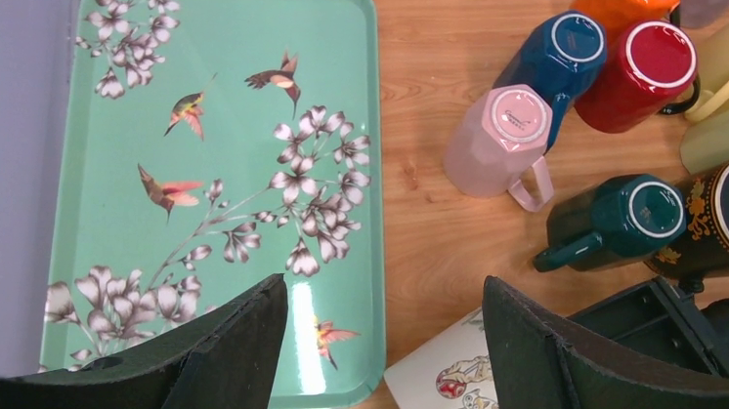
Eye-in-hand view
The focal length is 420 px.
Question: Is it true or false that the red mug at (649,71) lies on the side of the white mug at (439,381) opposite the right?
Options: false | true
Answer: false

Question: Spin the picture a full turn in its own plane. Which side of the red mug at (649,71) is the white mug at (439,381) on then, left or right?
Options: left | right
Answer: left

